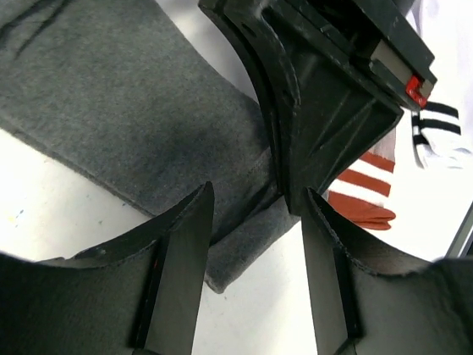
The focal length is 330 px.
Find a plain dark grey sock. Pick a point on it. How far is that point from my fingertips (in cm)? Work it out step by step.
Where the fingertips would meet: at (256, 193), depth ≈ 14.9 cm
Plain dark grey sock: at (106, 88), depth ≈ 16.2 cm
Forward = object depth − fingertip depth = 16.2 − 14.9 = 1.3 cm
Right of the fingertips ≈ -7.4 cm
Down from the fingertips ≈ -5.0 cm
Straight-line distance = √(forward² + right² + down²) = √(1.3² + (-7.4)² + (-5.0)²) = 9.0 cm
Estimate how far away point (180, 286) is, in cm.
9.7
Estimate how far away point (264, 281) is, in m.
0.204
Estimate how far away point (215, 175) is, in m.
0.187
